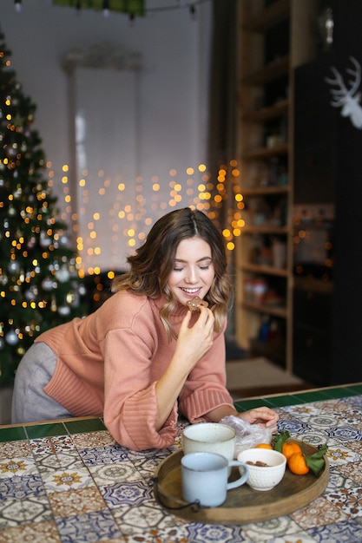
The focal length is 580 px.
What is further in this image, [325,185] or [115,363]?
[325,185]

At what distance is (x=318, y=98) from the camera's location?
3.99 meters

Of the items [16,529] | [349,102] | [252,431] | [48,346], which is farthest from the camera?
[349,102]

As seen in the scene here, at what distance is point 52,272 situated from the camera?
130 inches

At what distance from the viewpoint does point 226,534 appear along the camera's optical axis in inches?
39.6

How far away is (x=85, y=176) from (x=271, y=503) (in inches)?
181

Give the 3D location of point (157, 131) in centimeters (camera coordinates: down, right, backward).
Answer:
(-138, -23, -573)

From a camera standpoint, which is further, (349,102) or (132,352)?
(349,102)

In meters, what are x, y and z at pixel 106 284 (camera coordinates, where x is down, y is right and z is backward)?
(0.10, -0.59, -4.62)

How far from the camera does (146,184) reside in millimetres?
5680

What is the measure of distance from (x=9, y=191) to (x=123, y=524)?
237cm

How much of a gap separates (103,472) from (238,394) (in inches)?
109

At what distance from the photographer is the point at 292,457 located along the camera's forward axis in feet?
4.02

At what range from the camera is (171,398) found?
54.2 inches

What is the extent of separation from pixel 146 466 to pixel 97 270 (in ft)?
13.6

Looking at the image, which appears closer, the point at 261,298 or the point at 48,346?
the point at 48,346

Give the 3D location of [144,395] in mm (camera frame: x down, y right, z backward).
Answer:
(296, -86, -1382)

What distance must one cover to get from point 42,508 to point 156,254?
2.38 ft

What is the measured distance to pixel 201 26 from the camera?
576 centimetres

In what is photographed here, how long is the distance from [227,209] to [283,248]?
29.6 inches

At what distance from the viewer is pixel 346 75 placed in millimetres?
3748

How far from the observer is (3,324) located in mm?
3139

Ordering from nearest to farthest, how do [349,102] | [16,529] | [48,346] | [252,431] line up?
[16,529] → [252,431] → [48,346] → [349,102]
